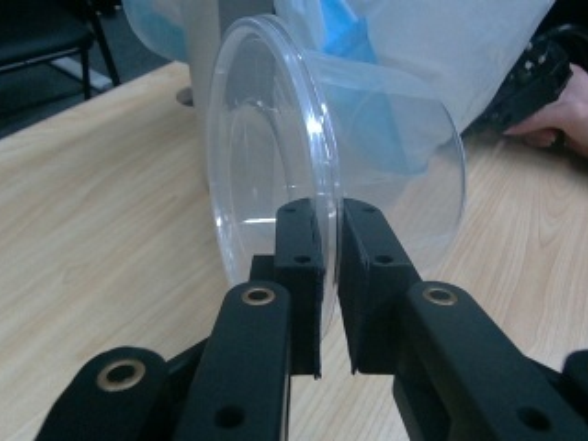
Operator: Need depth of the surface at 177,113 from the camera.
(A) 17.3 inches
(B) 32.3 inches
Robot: (A)
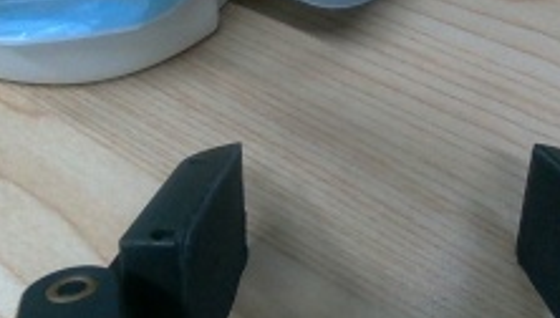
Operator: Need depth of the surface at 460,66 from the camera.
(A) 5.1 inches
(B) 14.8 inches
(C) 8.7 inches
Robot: (A)
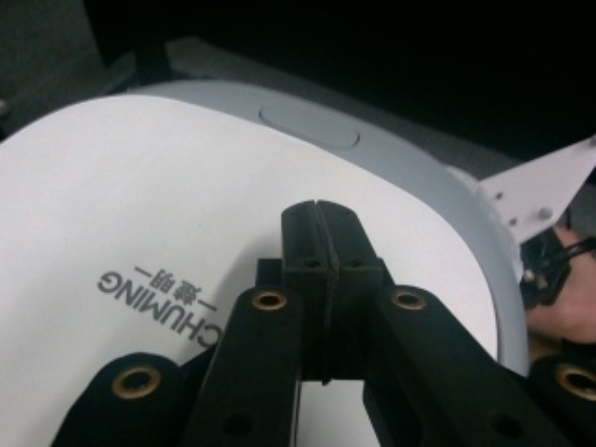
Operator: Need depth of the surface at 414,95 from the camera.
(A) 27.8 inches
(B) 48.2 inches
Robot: (B)
